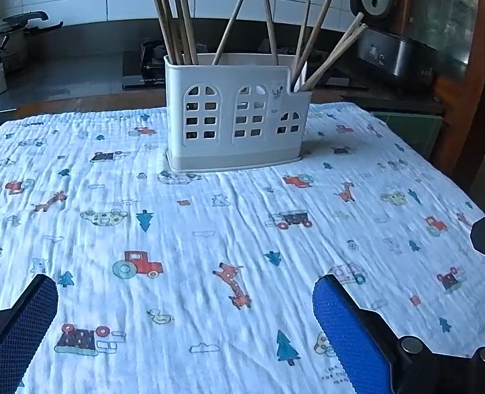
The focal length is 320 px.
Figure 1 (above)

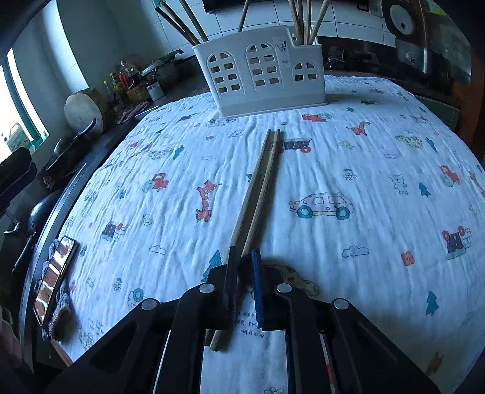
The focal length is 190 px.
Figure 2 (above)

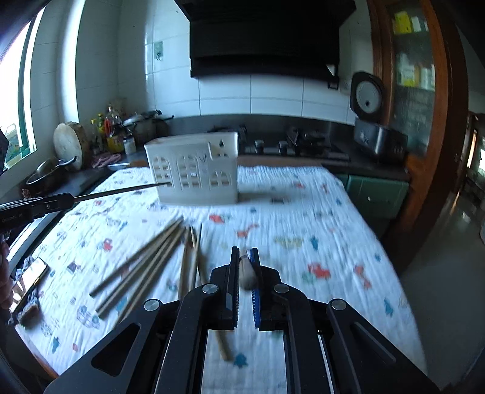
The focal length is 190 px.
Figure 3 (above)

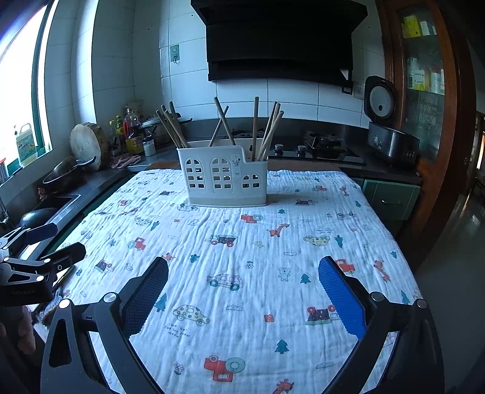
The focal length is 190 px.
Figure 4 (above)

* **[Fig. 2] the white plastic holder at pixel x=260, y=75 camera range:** 0.233 meters
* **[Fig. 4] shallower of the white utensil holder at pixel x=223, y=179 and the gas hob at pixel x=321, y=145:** The white utensil holder
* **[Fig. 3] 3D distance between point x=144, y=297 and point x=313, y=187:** 0.458 meters
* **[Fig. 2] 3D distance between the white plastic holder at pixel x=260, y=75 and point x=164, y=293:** 0.301 meters
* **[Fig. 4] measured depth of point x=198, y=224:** 0.379 meters
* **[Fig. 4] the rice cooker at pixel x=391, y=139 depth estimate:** 0.675 meters
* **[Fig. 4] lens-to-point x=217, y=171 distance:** 0.391 meters
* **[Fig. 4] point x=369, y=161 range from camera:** 0.768 meters
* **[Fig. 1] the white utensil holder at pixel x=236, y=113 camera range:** 0.384 meters
